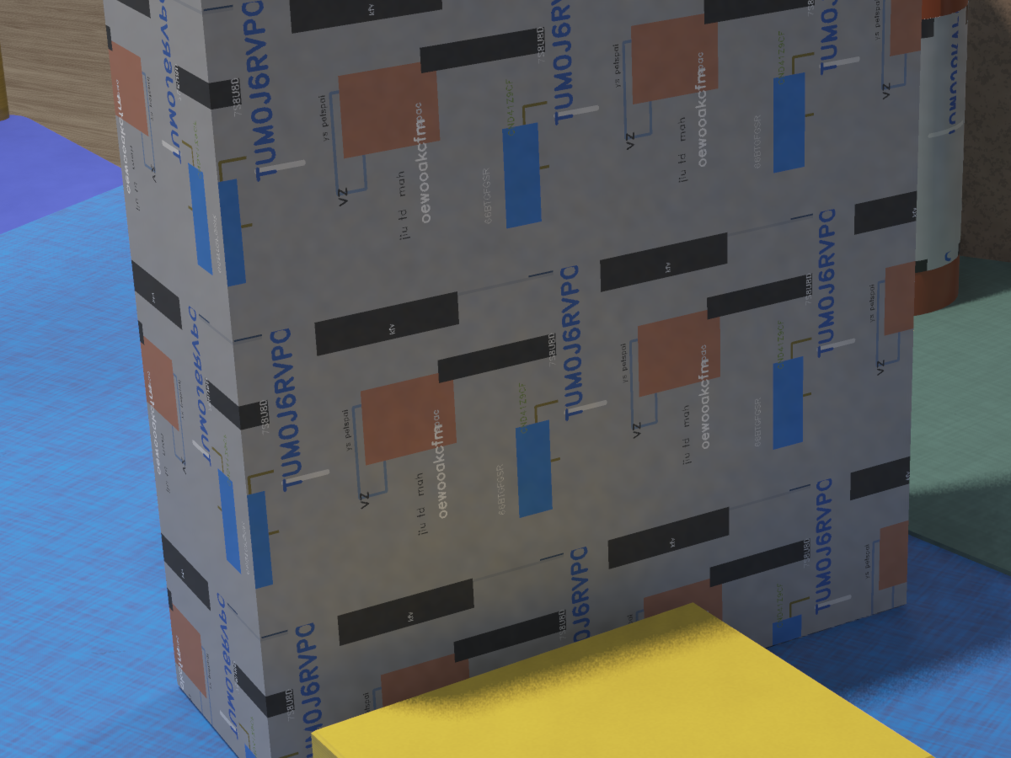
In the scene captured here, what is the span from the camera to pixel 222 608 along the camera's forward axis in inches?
19.93

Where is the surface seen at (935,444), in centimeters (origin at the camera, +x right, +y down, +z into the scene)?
(12.3, 1.9, 66.2)

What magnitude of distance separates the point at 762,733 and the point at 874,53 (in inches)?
6.10

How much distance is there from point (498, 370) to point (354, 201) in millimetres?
53

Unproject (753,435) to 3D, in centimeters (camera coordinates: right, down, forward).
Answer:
(5.7, 1.3, 53.4)

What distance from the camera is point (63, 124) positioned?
3.73 m

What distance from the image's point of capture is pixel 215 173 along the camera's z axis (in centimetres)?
45.0

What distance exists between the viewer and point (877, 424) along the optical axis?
1.806ft

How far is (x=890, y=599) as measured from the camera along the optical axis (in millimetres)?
571

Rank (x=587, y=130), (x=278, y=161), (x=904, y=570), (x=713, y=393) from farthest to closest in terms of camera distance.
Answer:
(x=904, y=570)
(x=713, y=393)
(x=587, y=130)
(x=278, y=161)

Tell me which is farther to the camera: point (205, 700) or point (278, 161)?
point (205, 700)

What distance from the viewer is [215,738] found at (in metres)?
0.53

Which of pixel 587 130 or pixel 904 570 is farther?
pixel 904 570

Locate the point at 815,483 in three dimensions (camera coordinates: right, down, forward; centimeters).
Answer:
(7.4, 2.5, 54.7)

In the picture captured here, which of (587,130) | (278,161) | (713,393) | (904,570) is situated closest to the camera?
(278,161)

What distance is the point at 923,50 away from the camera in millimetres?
725

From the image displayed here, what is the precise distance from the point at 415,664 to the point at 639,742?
6.3cm

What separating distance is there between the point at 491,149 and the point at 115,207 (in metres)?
0.46

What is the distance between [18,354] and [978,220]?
0.33 meters

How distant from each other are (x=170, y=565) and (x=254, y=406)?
0.266 ft

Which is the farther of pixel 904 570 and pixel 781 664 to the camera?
pixel 904 570

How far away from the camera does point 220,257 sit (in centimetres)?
45.8

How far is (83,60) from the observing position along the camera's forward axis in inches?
162.34
